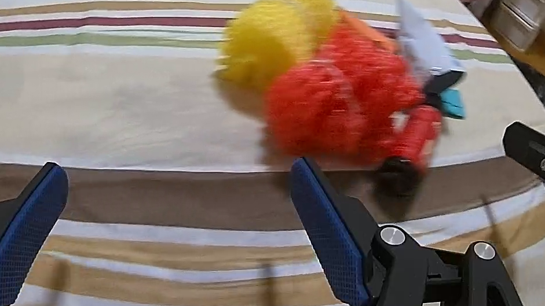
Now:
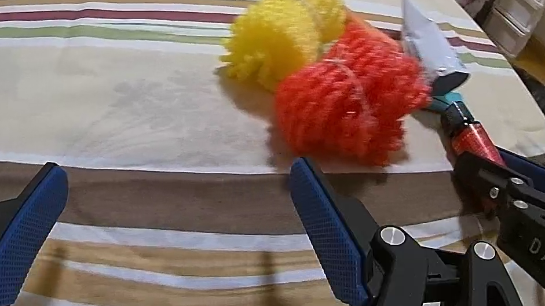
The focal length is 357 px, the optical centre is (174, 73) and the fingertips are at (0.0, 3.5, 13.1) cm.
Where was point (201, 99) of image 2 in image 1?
[197, 101]
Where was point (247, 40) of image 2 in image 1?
[239, 43]
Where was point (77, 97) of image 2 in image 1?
[79, 101]
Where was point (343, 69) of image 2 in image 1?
[331, 69]
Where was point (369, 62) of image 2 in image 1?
[356, 62]
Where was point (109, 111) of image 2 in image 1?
[109, 114]
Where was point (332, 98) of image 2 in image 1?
[319, 97]
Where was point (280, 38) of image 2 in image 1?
[271, 41]
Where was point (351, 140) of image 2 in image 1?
[339, 138]
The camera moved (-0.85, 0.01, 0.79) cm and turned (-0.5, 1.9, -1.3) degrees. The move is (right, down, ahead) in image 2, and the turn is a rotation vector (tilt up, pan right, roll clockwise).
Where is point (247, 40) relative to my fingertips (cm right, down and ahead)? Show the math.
In image 1: (239, 43)
Lens distortion: small
With the camera's turn undone = (239, 43) rotated by (0.5, -1.9, 1.3) degrees = (228, 41)
Parallax in x = 228 − 247 = -19 px
Pixels from centre = 228 − 174 = 54 px
Depth = (focal length × move right − pixels from centre × move ahead) ÷ parallax = (357 × (-0.85) − 54 × 0.79) ÷ (-19) = (-303.45 − 42.66) ÷ (-19) = -346.11 ÷ (-19) = 18.2 cm
Right of the camera = (x − centre x) × depth ÷ focal length = (247 − 174) × 18.2 ÷ 357 = 3.7 cm
Down from the camera = (y − centre y) × depth ÷ focal length = (40 − 73) × 18.2 ÷ 357 = -1.7 cm
From the fingertips = (right, down, depth) − fingertips = (3.7, -1.7, 18.2) − (0.0, 3.5, 13.1) = (3.7, -5.2, 5.1) cm
Between the fingers? no
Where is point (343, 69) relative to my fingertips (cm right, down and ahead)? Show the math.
In image 1: (331, 69)
Lens distortion: too large to triangulate
Depth ≈ 13.7 cm
Right of the camera ≈ 7.1 cm
Down from the camera ≈ -0.2 cm
From the fingertips = (right, down, depth) − fingertips = (7.1, -0.2, 13.7) − (0.0, 3.5, 13.1) = (7.1, -3.7, 0.6) cm
Between the fingers? no
